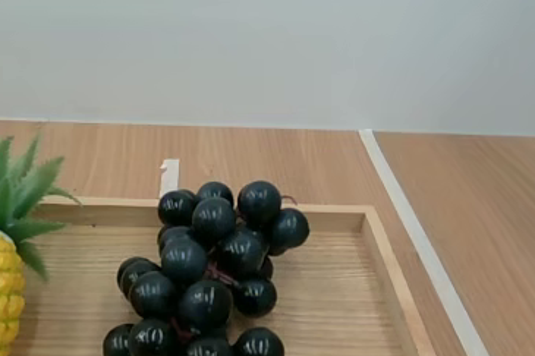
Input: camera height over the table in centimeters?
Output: 21.5 centimeters.
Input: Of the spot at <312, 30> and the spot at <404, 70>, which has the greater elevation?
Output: The spot at <312, 30>.
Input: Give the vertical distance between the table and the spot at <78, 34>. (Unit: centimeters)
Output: 7.4 centimeters.
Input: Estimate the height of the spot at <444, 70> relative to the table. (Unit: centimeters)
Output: 5.7 centimeters.
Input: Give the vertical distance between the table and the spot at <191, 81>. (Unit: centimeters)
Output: 3.9 centimeters.
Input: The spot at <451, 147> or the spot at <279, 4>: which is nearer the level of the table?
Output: The spot at <451, 147>.
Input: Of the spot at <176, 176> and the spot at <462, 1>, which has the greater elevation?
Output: The spot at <462, 1>.
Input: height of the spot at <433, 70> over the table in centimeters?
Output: 5.7 centimeters.
